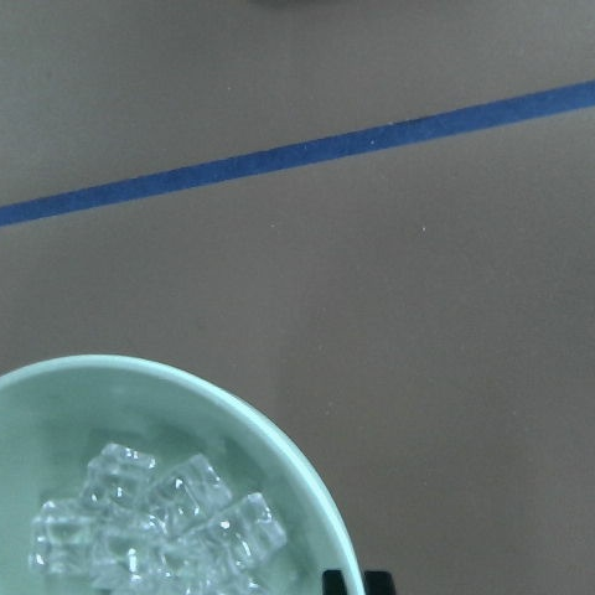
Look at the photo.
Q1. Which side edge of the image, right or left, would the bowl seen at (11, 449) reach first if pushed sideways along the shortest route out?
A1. Left

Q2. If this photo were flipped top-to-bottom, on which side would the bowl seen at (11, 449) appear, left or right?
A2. Left

